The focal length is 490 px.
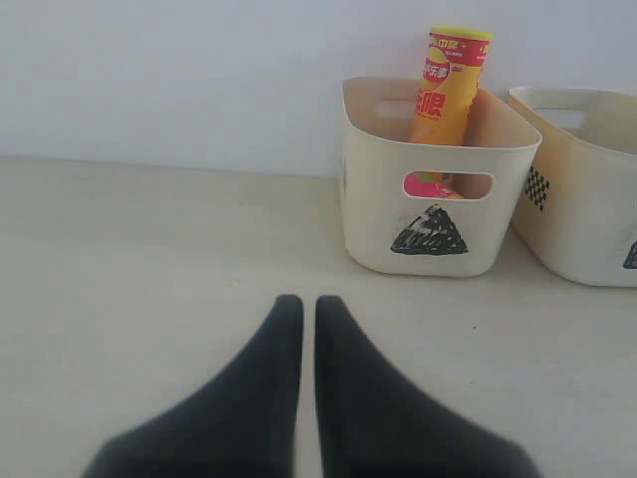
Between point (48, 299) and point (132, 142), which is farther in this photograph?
point (132, 142)

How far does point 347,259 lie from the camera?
20.34 inches

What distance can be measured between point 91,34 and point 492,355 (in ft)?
1.96

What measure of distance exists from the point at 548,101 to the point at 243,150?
41.6 cm

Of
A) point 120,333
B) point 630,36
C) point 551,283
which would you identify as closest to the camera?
point 120,333

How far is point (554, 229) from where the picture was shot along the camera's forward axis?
504 mm

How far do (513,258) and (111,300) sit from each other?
0.41 metres

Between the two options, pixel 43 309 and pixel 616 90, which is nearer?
pixel 43 309

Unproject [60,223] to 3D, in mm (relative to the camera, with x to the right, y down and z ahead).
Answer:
(-286, 8, 552)

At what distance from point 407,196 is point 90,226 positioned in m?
0.35

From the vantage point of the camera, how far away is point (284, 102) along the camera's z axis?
0.67 metres

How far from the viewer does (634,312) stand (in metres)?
0.46

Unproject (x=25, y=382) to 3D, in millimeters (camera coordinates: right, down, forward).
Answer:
(-208, 119, 353)

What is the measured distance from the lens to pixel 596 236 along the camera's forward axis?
0.47m

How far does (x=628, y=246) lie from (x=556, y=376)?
16.4cm

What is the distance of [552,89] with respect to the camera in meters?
0.64

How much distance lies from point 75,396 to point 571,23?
66.7 centimetres

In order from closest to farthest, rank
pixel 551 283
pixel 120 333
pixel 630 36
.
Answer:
pixel 120 333 → pixel 551 283 → pixel 630 36

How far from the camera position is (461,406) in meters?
0.35

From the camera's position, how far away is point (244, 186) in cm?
66.6

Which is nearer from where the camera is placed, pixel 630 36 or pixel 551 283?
pixel 551 283

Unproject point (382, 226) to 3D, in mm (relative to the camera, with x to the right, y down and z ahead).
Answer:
(62, 10, 462)

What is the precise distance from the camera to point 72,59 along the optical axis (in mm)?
646
